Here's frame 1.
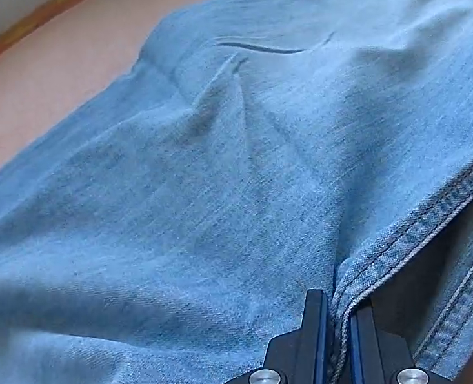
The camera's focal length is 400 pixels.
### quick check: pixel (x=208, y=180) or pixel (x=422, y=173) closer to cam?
pixel (x=422, y=173)

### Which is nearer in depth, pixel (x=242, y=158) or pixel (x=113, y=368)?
pixel (x=113, y=368)

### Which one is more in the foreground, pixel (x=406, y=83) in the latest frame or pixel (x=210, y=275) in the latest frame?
pixel (x=210, y=275) in the latest frame

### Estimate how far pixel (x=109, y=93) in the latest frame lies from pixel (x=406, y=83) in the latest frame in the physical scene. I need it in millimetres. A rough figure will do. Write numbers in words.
one hundred sixty-seven millimetres

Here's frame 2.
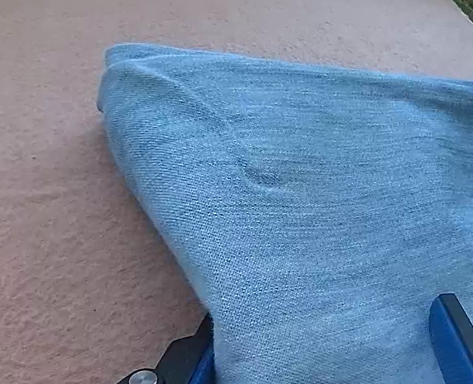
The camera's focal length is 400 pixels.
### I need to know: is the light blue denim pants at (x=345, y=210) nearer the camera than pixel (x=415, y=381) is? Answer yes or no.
no

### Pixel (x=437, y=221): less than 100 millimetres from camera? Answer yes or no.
no

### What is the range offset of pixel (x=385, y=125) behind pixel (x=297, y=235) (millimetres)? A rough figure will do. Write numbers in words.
thirty-seven millimetres

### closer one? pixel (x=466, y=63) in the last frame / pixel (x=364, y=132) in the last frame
pixel (x=364, y=132) in the last frame

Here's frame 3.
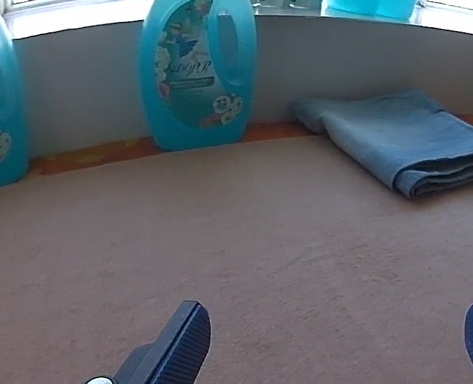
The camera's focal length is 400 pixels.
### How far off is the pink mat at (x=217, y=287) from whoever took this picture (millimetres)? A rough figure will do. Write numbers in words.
three hundred thirty-two millimetres

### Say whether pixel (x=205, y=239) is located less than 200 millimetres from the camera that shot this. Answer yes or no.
no

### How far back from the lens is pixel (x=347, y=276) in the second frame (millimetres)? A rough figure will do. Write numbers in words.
one hundred sixteen millimetres

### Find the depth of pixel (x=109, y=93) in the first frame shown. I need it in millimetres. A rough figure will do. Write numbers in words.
two hundred twenty-eight millimetres

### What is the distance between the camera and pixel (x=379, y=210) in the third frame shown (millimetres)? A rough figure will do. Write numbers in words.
four hundred thirty-one millimetres

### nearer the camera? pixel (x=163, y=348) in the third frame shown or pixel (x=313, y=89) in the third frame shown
pixel (x=163, y=348) in the third frame shown

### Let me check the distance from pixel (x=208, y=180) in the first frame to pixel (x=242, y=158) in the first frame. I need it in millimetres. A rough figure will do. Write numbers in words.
seventeen millimetres

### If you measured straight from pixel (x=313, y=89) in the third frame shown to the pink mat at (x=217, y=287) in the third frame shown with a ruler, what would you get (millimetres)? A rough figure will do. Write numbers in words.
four hundred forty-nine millimetres

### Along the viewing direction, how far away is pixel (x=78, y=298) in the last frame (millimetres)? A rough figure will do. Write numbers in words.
three hundred twenty-one millimetres

